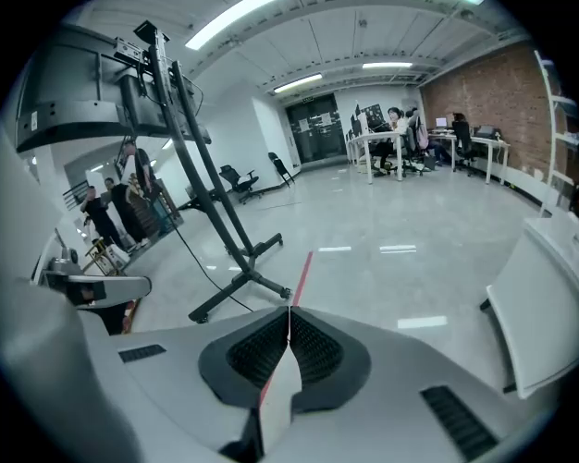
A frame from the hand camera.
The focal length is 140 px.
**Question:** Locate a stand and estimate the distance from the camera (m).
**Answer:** (217, 219), 0.63 m

